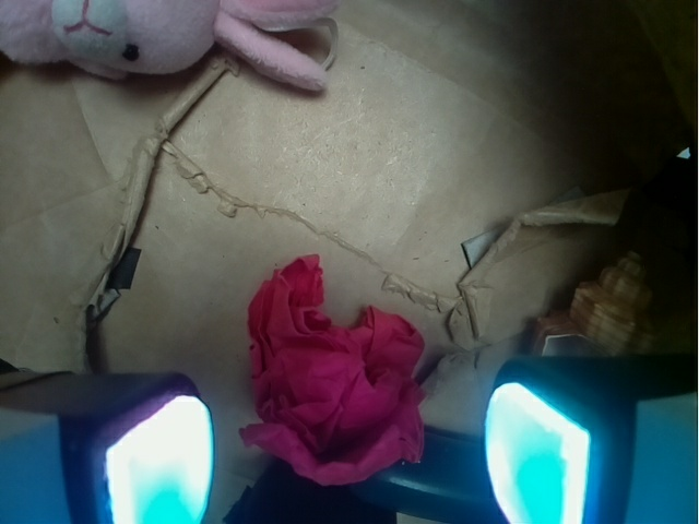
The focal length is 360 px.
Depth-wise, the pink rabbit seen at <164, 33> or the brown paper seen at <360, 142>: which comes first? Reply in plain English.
The pink rabbit, I think.

